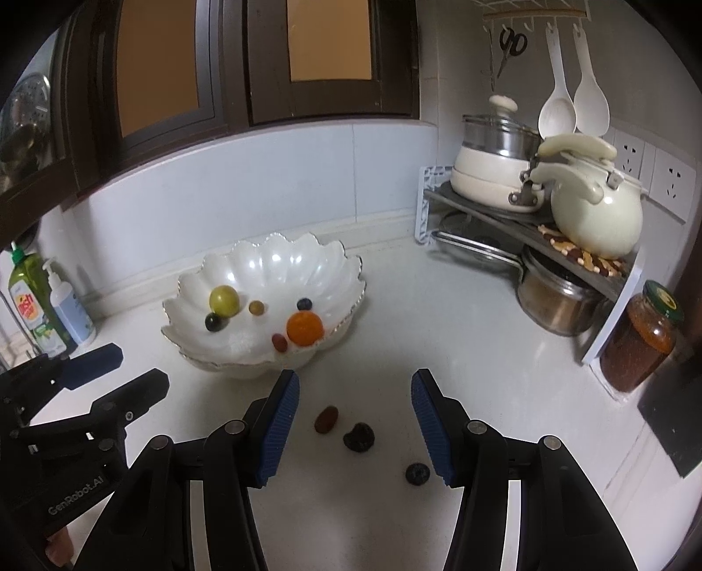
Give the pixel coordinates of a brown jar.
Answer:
(641,338)

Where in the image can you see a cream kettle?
(592, 211)

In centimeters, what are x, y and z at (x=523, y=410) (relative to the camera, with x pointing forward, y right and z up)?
(24.6, 19.1, -12.3)

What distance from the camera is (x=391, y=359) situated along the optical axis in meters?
0.320

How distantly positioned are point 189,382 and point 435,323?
343mm

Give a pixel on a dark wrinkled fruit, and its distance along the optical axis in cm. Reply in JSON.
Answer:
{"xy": [359, 436], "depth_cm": 22.5}

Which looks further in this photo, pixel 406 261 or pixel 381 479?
pixel 406 261

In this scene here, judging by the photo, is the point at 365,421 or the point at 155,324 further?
the point at 155,324

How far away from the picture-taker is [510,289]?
0.422 m

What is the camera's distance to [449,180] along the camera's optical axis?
0.464m

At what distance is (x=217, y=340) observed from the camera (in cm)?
33.7

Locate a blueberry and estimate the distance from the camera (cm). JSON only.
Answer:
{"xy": [417, 473], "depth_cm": 19.9}

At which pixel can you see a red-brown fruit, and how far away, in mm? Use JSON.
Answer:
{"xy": [326, 420], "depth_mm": 247}

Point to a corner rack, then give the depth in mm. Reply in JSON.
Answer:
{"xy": [518, 229], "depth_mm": 321}

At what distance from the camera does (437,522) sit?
168mm

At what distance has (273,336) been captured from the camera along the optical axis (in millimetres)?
327

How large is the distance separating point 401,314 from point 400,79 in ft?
1.603

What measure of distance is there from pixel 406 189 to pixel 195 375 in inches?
19.87

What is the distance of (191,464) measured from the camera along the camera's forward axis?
60 millimetres

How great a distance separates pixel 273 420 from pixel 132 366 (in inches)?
15.32

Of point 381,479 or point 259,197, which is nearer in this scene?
point 381,479

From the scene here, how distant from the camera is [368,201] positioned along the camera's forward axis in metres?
0.509

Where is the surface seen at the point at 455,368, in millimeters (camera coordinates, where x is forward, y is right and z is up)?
(303, 121, -79)
